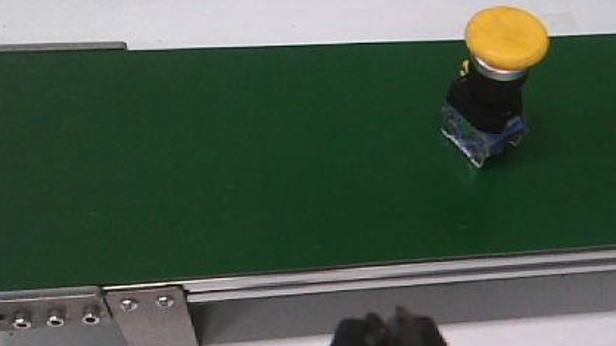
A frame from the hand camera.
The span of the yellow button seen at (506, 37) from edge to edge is 3.6 cm.
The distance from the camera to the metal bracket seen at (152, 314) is 33.6 cm.
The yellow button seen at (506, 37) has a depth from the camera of 31.8 cm.
